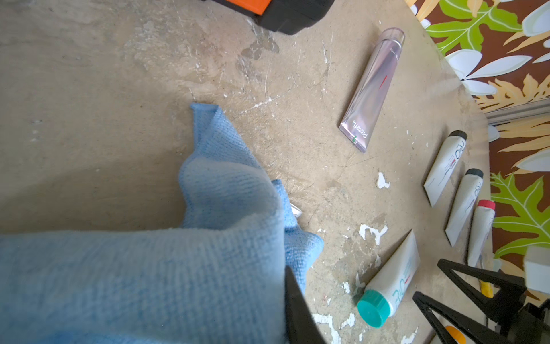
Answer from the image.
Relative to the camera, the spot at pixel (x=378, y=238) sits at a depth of 253mm.
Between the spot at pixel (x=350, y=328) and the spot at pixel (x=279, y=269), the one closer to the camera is the spot at pixel (x=279, y=269).
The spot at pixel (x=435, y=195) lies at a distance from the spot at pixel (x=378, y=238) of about 175mm.
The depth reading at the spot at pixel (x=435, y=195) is 337mm.
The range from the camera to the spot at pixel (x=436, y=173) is 334mm.
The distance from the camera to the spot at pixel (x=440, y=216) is 358mm.
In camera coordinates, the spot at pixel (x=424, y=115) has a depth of 357mm.
